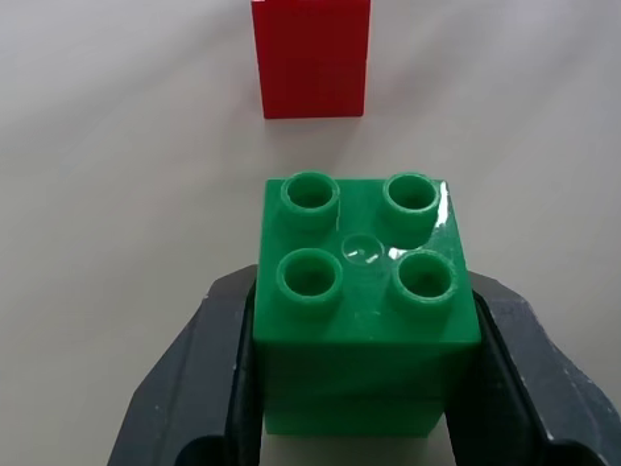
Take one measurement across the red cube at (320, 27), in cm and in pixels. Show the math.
Physical size ≈ 3.2 cm
Opposite edges: (255, 29), (368, 26)
Apparent size = √((368 - 255)² + (29 - 26)²) = 113 px
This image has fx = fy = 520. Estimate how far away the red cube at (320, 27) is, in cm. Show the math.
Depth = focal length · physical size / apparent size = 520 · 3.2 / 113 = 14.7 cm
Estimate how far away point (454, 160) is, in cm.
14.7
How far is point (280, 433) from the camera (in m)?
0.090
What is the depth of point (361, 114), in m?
0.165
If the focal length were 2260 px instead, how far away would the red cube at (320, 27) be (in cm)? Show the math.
Depth = focal length · physical size / apparent size = 2260 · 3.2 / 113 = 64.0 cm
